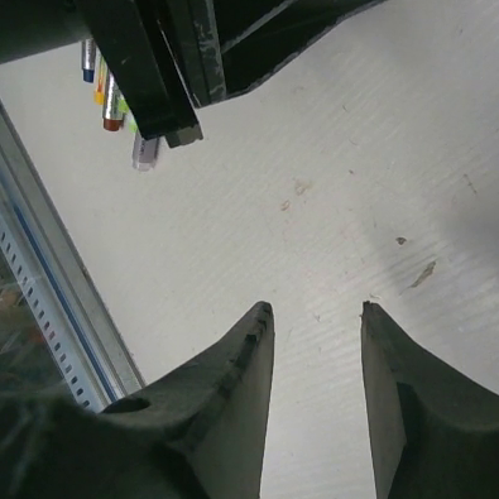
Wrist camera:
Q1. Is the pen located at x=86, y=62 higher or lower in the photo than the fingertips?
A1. higher

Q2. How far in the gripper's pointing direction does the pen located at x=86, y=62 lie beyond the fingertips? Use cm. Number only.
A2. 17.9

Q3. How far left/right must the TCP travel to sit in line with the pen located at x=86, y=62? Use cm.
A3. 13.3 left

